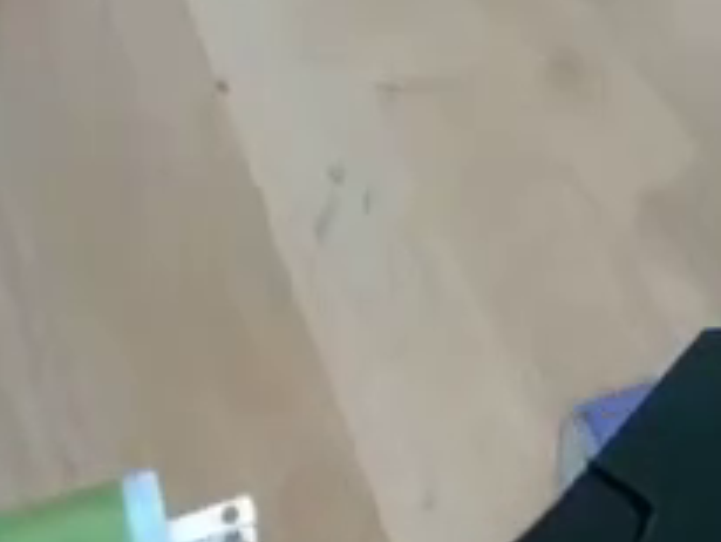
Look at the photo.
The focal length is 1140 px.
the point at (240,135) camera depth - 356 mm
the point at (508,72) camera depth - 385 mm
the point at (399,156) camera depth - 354 mm
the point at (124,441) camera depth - 284 mm
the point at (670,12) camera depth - 415 mm
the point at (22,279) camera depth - 315 mm
